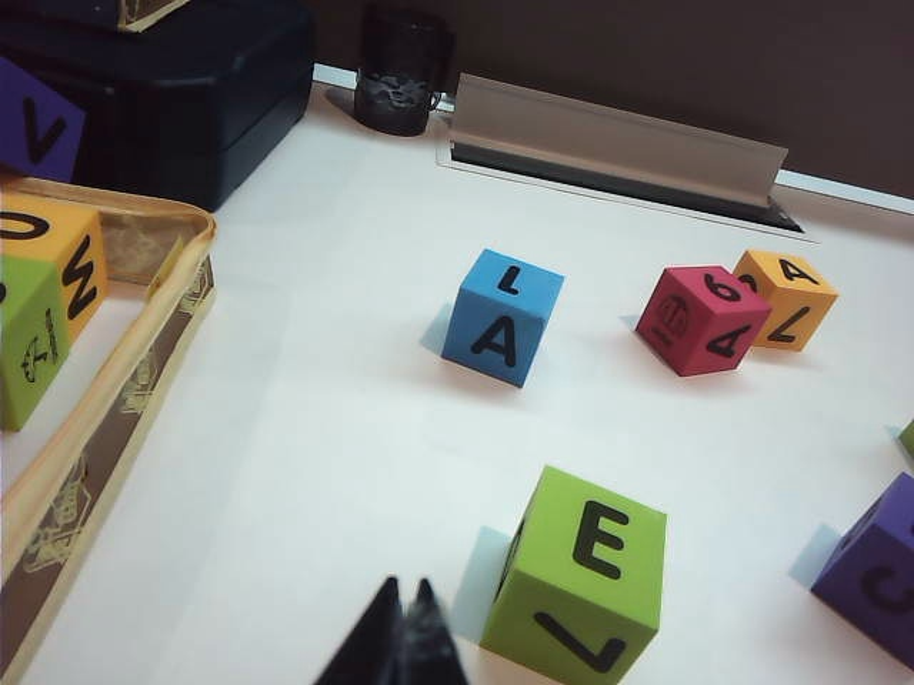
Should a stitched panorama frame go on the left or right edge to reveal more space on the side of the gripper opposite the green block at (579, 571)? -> left
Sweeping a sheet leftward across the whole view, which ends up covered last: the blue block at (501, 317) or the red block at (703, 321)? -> the blue block
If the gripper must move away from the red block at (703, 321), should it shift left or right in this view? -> left
